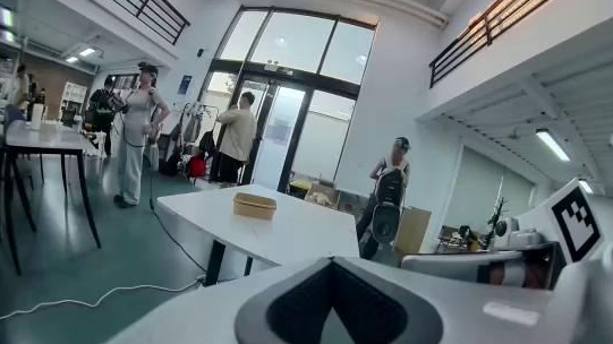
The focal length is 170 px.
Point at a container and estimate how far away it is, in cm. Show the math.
Position in the image: (255, 206)
Opposite edges: (234, 202), (274, 210)
Apparent size = √((274 − 234)² + (210 − 202)²) = 41 px
Real size ≈ 14.5 cm
Distance from the camera = focal length × real size ÷ apparent size = 170 × 14.5 ÷ 41 = 60.1 cm
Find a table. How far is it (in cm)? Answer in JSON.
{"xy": [299, 238], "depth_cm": 54.2}
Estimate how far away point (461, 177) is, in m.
2.99
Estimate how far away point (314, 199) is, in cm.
240.1
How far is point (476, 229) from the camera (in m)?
3.01
